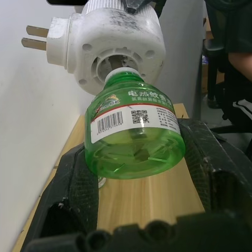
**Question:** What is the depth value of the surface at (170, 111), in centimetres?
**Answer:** 8.7 cm.

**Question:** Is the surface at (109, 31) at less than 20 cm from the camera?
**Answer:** Yes.

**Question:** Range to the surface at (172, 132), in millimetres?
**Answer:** 79 mm.

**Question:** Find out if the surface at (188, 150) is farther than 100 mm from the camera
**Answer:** No.

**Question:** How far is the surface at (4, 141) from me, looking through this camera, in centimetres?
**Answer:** 32.0 cm.

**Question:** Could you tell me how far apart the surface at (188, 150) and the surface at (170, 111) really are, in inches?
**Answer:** 0.7 in.

